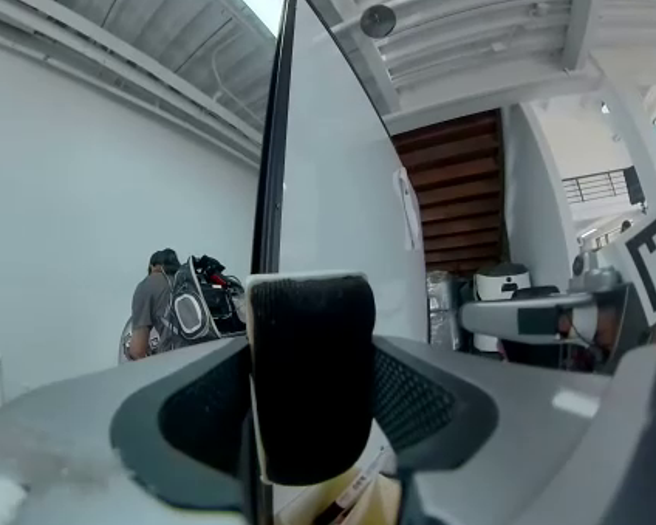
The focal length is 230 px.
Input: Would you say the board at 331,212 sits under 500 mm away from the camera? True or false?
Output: True.
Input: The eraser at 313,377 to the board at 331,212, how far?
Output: 220 mm.
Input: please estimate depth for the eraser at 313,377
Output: 90 mm.
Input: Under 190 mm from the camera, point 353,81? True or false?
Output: False.
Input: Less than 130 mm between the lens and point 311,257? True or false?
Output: False.
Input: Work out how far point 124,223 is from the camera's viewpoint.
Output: 1269 mm.
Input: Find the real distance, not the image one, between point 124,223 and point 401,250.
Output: 1747 mm.
